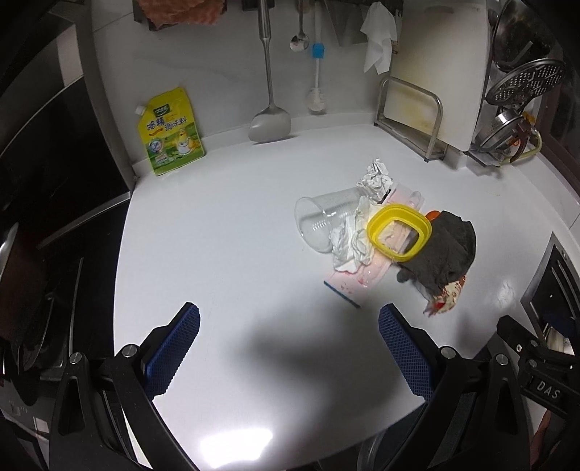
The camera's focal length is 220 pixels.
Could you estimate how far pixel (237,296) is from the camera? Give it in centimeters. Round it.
roughly 25 centimeters
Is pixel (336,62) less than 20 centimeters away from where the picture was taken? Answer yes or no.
no
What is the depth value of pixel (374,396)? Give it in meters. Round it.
roughly 0.17 meters
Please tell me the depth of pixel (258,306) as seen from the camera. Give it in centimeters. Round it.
roughly 24 centimeters
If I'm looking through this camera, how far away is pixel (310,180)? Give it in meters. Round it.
roughly 0.38 meters
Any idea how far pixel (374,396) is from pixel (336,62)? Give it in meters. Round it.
roughly 0.63 meters
